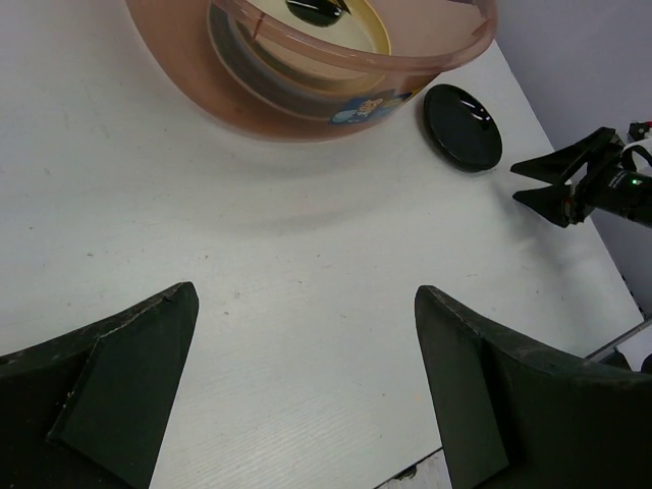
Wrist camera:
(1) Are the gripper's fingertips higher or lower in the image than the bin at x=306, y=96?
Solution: Lower
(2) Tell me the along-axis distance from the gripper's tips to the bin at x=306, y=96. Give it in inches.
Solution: 11 in
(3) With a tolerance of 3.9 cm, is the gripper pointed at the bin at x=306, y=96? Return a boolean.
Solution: False
